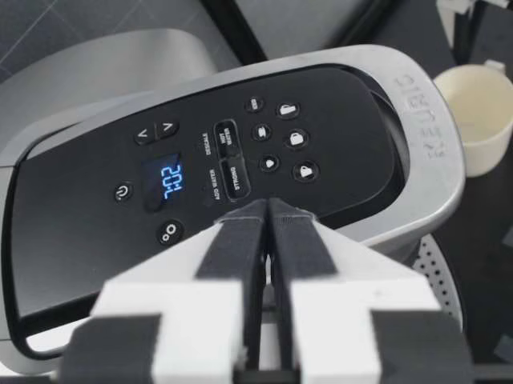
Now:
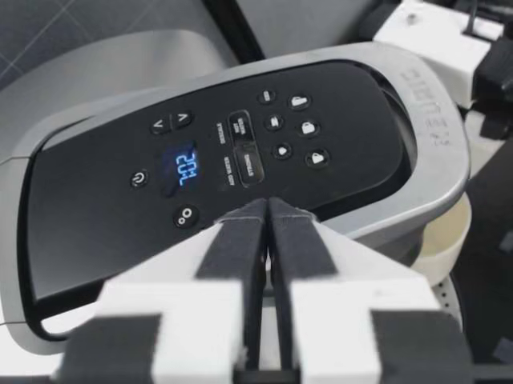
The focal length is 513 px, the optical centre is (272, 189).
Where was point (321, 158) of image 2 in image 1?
[310, 171]
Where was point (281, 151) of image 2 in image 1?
[268, 164]
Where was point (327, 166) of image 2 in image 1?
[315, 179]
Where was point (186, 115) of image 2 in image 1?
[171, 124]
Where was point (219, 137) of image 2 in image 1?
[204, 148]
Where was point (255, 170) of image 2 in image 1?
[241, 184]
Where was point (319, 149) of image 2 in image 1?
[307, 161]
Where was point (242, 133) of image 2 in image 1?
[228, 143]
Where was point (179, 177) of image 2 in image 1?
[163, 190]
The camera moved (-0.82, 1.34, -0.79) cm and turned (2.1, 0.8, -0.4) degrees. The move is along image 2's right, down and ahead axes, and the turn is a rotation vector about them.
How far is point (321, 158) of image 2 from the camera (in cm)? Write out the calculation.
Match in image 1: (310, 171)
Lens distortion: small
Corrected for the turn = (310, 171) rotated by (-2.1, -0.8, 0.4) degrees = (303, 190)
Disparity in y = 190 - 158 = 32 px
Pixels from centre = 190 - 189 = 1 px
Depth = (focal length × move down - pixels from centre × move ahead) / disparity = (513 × 1.34 - 1 × (-0.79)) / 32 = (687.42 - (-0.79)) / 32 = 688.21 / 32 = 21.5 cm
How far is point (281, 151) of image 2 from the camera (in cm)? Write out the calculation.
Match in image 1: (268, 164)
Lens distortion: small
Corrected for the turn = (268, 164) rotated by (-2.1, -0.8, 0.4) degrees = (261, 183)
Disparity in y = 183 - 151 = 32 px
Pixels from centre = 183 - 189 = -6 px
Depth = (focal length × move down - pixels from centre × move ahead) / disparity = (513 × 1.34 - (-6) × (-0.79)) / 32 = (687.42 - 4.74) / 32 = 682.68 / 32 = 21.3 cm
